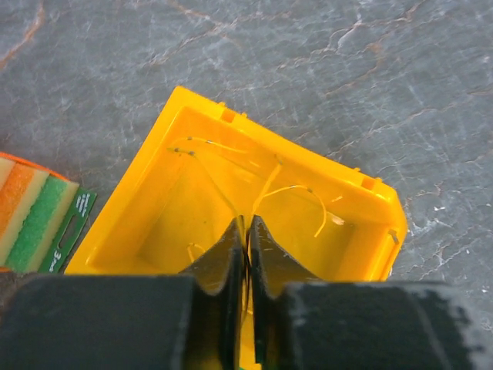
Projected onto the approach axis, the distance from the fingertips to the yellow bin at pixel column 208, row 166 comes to 8.5 cm.
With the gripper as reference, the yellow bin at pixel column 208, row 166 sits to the left.
